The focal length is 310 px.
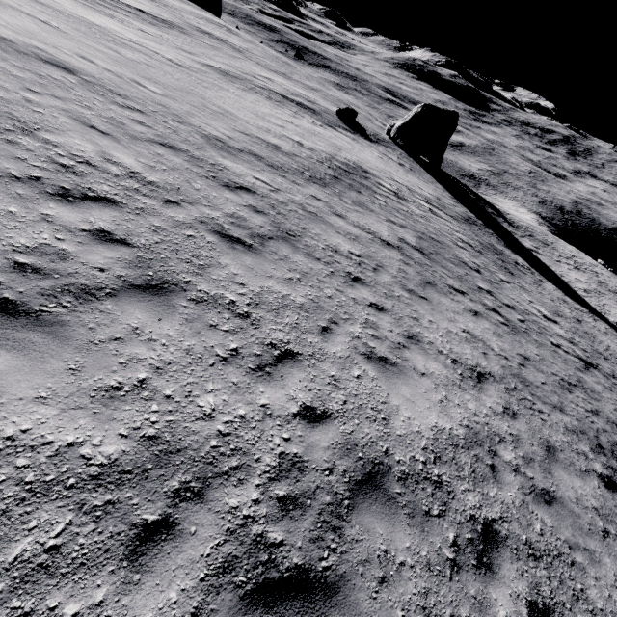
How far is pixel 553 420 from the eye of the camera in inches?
338

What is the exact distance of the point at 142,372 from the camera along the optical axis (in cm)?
360

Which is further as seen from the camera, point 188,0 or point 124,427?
point 188,0

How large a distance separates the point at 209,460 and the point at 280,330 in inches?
99.0

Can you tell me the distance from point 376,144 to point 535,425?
3258 cm

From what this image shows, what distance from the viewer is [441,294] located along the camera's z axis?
1094 cm

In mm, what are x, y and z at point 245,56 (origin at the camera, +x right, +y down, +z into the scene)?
(-7874, -31436, 38469)

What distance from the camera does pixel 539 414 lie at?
8.41 meters

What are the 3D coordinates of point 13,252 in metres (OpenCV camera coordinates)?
(-3.61, -0.69, 3.78)

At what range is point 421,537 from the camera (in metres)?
4.15

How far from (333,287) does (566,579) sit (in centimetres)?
657

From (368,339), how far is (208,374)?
12.3 ft

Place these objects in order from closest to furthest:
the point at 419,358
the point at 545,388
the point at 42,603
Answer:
1. the point at 42,603
2. the point at 419,358
3. the point at 545,388

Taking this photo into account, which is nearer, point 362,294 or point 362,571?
point 362,571

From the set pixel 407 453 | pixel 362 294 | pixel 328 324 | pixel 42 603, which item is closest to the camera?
pixel 42 603

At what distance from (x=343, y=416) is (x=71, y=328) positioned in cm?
379

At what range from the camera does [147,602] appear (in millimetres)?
2398

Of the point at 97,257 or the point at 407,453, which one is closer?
the point at 97,257

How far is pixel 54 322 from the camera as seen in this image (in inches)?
136

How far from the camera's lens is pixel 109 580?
236 cm

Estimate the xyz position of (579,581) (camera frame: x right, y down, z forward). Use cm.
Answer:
(449, 453, 511)

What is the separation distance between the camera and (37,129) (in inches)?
227

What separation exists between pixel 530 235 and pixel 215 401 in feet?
145
